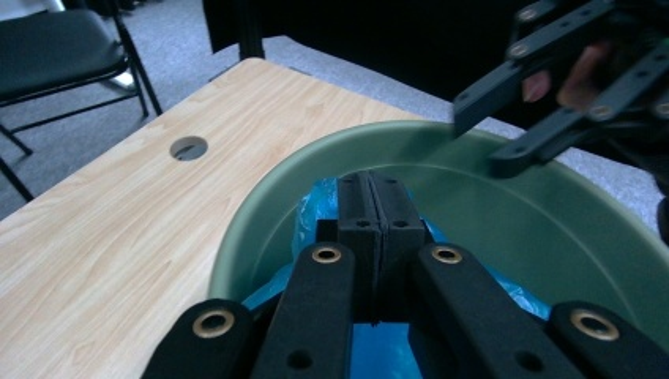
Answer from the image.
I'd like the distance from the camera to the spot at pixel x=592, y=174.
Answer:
~1.363 meters
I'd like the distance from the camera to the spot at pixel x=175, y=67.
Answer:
~1.677 meters
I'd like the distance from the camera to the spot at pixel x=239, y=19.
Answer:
~1.376 meters
